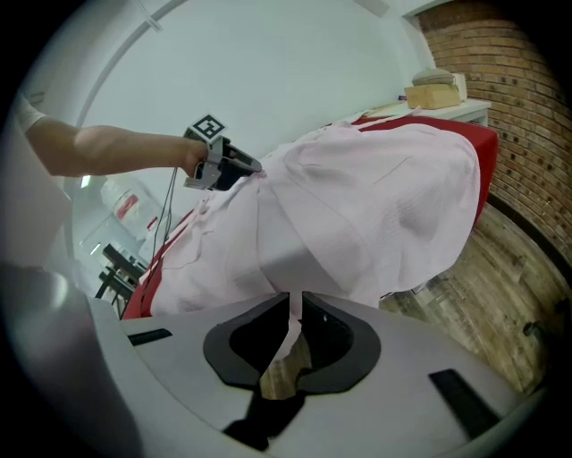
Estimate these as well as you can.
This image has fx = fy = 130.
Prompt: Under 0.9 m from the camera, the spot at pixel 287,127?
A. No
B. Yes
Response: B.

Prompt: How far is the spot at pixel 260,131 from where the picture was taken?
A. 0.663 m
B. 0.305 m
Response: A.

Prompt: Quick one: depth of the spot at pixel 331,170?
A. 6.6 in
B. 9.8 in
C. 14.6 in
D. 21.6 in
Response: A.

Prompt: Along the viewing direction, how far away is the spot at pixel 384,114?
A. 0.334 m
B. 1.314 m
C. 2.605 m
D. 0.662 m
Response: A.

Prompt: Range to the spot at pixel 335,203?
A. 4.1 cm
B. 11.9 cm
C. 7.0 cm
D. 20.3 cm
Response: B.

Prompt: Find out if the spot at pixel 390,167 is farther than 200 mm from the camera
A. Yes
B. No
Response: B.

